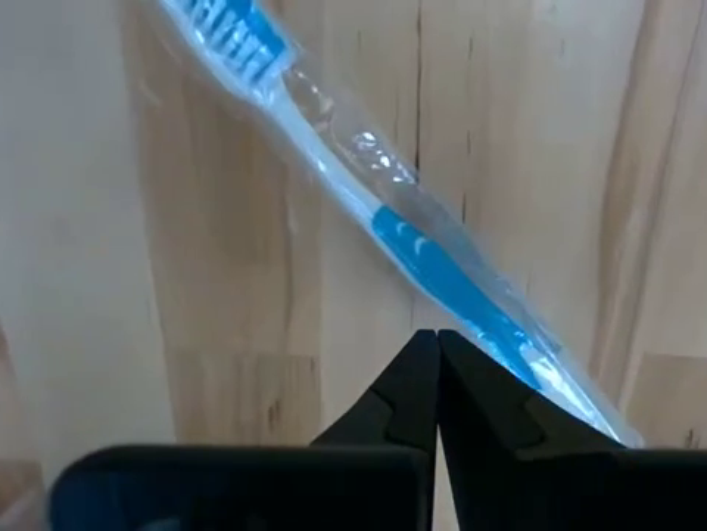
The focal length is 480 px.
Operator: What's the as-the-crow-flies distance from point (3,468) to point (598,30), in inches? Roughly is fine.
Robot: 8 inches
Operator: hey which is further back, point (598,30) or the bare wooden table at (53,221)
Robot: the bare wooden table at (53,221)
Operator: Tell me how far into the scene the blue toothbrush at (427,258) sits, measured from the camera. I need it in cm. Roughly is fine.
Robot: 12 centimetres
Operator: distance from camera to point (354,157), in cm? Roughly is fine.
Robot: 11 centimetres
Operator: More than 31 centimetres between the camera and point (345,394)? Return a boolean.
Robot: false
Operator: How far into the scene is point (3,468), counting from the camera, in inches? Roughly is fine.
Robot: 6 inches
